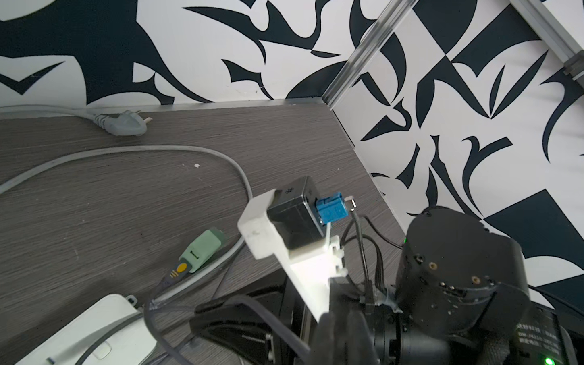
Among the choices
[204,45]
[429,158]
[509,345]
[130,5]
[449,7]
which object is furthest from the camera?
[429,158]

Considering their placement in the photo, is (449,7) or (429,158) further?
(429,158)

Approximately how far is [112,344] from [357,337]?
321mm

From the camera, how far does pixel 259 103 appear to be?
64.2 centimetres

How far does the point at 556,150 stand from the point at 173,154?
684 mm

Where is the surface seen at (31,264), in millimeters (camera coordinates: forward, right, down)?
(333, -265, 79)

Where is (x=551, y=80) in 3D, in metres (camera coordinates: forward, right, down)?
(0.417, 0.471, -0.174)

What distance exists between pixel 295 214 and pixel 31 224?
34.5 cm

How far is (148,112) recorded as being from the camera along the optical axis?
487mm

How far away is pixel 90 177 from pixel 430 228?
16.63 inches

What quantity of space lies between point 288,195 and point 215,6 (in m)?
0.38

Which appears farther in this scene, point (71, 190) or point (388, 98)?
point (388, 98)

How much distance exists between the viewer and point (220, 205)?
0.47m

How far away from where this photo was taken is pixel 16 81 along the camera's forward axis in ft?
1.27

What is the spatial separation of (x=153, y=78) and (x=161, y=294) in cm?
31.3

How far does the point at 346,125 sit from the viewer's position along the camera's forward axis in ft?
2.57

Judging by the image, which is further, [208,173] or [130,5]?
[208,173]

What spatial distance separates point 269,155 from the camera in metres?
0.57

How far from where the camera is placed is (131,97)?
48.6 cm

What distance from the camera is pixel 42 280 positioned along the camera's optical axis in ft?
1.08

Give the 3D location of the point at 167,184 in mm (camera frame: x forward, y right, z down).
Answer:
(443, -180, 2)

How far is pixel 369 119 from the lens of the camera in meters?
0.72

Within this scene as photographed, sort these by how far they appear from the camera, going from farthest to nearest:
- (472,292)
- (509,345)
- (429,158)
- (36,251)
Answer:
(429,158) > (36,251) > (509,345) > (472,292)
